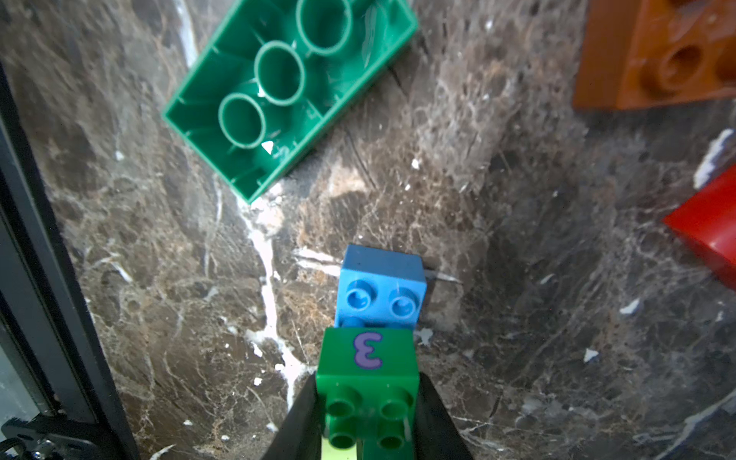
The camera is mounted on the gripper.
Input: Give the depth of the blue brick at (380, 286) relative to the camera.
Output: 9.2 centimeters
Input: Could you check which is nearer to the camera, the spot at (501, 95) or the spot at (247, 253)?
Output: The spot at (501, 95)
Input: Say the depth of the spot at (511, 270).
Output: 10.9 centimeters
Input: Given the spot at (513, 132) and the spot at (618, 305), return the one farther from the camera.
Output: The spot at (618, 305)
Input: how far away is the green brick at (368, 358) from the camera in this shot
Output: 8.1 centimeters
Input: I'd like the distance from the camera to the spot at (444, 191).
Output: 9.7 centimeters
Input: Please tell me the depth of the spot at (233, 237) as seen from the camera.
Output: 11.2 centimeters
